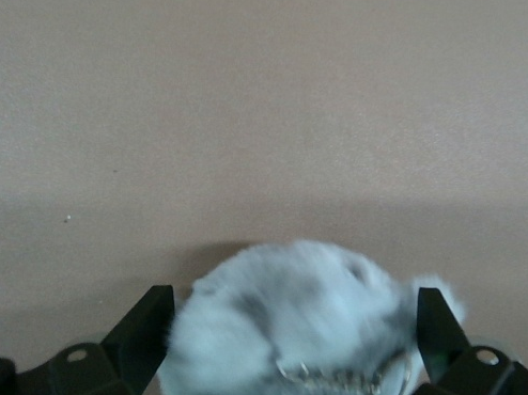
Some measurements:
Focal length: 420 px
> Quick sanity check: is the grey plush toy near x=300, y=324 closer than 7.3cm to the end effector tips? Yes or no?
Yes.
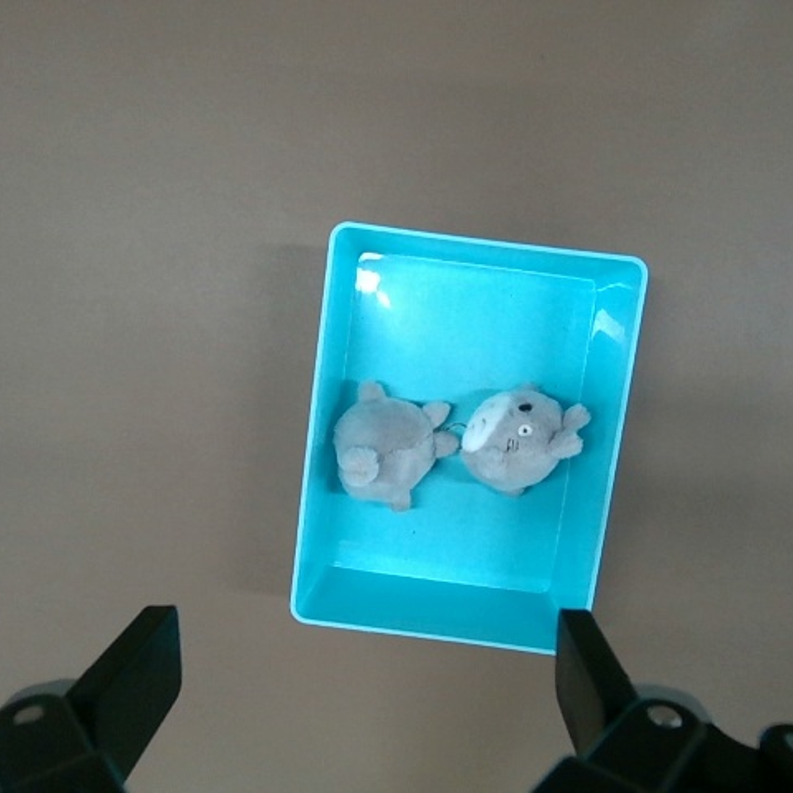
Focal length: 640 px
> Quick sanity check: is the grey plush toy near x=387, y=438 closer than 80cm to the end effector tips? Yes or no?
Yes.
